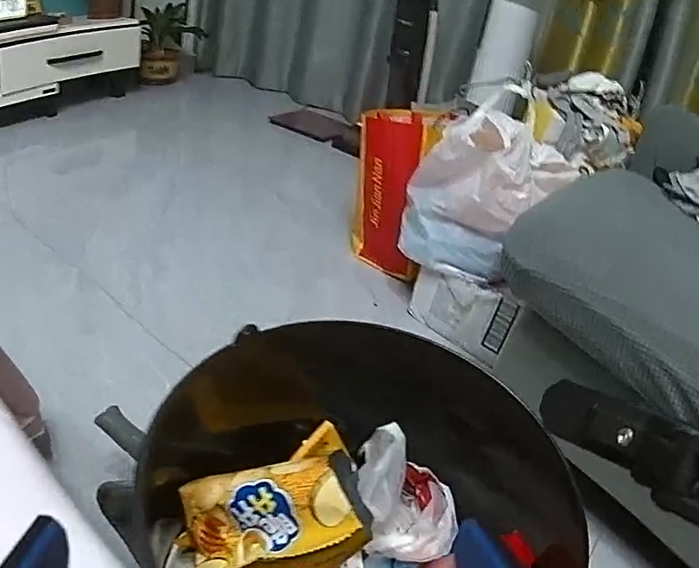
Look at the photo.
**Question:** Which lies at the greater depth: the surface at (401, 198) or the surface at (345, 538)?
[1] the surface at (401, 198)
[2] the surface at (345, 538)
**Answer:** [1] the surface at (401, 198)

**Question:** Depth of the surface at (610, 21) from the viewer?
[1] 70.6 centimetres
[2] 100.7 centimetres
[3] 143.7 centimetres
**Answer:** [3] 143.7 centimetres

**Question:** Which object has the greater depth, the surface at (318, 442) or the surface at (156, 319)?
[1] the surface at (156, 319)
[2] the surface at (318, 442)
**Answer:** [1] the surface at (156, 319)

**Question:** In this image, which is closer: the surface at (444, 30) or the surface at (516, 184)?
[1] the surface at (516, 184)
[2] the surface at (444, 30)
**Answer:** [1] the surface at (516, 184)

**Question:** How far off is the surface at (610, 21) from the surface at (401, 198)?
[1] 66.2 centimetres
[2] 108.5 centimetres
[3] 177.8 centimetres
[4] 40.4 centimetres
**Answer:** [2] 108.5 centimetres

